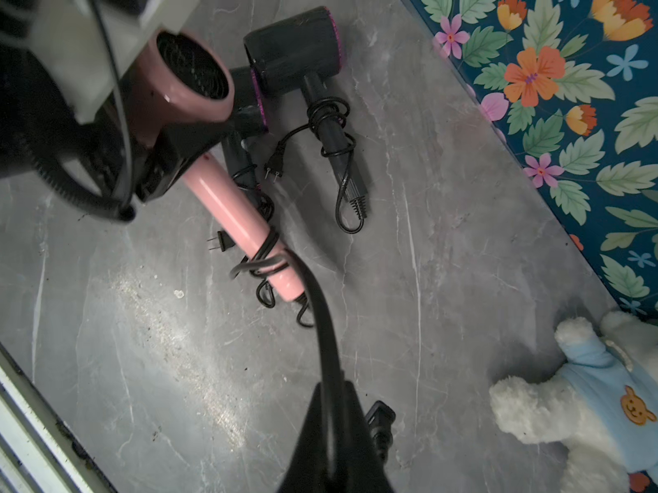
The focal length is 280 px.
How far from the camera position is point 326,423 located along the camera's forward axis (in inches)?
2.86

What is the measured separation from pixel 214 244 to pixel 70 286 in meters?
0.184

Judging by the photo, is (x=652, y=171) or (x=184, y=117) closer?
(x=184, y=117)

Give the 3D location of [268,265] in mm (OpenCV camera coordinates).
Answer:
(-58, 17, 268)

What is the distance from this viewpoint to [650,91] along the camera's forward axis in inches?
11.17

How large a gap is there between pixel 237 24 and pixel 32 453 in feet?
1.913

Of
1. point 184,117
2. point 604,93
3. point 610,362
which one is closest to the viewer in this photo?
point 184,117

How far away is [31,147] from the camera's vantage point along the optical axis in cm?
13.7

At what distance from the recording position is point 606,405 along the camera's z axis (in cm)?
36.4

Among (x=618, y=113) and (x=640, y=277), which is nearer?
(x=618, y=113)

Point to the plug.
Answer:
[380,420]

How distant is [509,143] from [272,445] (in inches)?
21.61

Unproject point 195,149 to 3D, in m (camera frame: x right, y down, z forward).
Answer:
(-0.092, -0.063, 0.188)

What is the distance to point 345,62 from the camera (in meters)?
0.417

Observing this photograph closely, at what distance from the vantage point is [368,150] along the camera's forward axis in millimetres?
414

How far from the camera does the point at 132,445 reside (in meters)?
0.353

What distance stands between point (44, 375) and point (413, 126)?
1.928 ft

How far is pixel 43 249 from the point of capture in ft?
1.144
